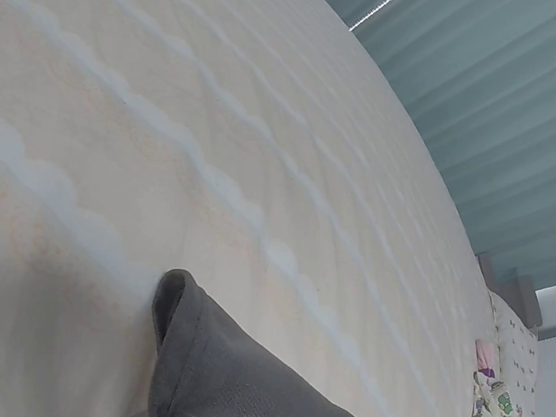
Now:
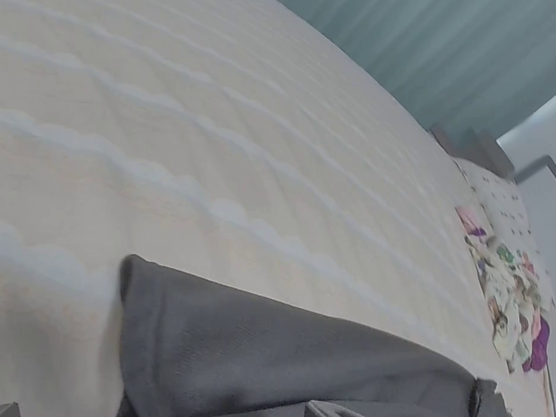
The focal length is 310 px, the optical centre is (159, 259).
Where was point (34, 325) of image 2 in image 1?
[51, 290]
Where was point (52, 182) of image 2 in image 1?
[126, 154]
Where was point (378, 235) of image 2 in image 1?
[403, 337]
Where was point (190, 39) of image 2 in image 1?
[299, 77]
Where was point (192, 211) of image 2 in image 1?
[249, 242]
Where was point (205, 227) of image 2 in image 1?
[255, 263]
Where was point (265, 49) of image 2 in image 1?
[361, 116]
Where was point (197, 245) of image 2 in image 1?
[242, 277]
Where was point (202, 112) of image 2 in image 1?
[289, 150]
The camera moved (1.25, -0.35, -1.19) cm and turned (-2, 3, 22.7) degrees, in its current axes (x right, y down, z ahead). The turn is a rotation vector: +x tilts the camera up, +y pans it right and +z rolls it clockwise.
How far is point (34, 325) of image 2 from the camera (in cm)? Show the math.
Match in image 1: (51, 290)
Lens distortion: too large to triangulate
Depth ≈ 11.4 cm
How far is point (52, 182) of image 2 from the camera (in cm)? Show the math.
Match in image 1: (126, 154)
Lens distortion: too large to triangulate
Depth ≈ 14.6 cm
